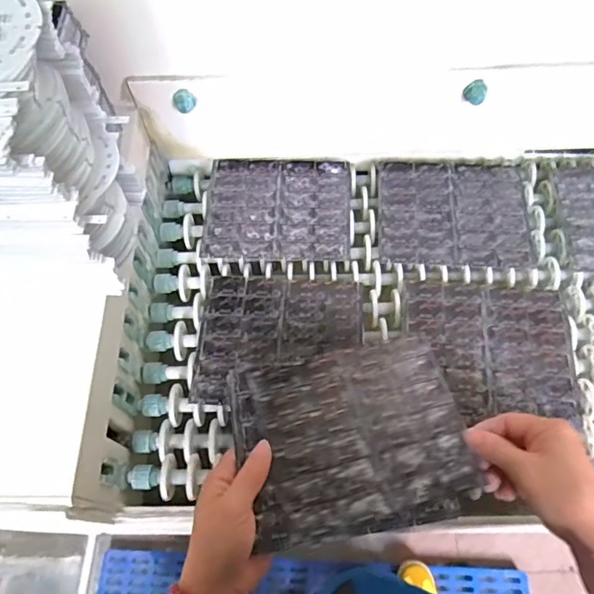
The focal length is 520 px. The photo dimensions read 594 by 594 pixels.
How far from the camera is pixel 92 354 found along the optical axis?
45.2 centimetres

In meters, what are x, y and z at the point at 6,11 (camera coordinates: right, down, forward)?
(-0.175, -0.172, 0.316)

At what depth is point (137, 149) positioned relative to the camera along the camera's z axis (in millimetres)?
573

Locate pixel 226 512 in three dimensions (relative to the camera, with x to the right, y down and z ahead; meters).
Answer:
(-0.054, 0.163, 0.397)

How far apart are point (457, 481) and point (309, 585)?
3.364 ft

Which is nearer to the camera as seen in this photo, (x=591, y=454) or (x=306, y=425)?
(x=306, y=425)

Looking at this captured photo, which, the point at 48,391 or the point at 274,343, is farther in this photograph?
the point at 274,343

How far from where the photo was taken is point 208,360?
1.759 ft

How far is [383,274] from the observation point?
603mm

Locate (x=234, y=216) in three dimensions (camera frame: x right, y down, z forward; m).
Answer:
(-0.073, -0.094, 0.612)

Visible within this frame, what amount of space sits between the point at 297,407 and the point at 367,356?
0.262 ft

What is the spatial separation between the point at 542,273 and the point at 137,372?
0.456m

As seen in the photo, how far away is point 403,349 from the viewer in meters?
0.483

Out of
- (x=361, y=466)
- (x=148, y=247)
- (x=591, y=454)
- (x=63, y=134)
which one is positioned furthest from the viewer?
(x=148, y=247)

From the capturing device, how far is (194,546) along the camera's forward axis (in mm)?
390

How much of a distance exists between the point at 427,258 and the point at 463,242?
0.155 ft

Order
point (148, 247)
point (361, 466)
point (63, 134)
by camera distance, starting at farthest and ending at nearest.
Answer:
point (148, 247), point (361, 466), point (63, 134)

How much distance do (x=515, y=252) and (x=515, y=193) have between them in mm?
83

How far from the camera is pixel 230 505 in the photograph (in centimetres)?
39.8

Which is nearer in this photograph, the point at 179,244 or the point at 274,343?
the point at 274,343

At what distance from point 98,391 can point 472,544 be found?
1183mm

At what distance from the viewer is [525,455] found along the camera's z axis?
0.408 metres

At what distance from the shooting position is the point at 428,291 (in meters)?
0.563
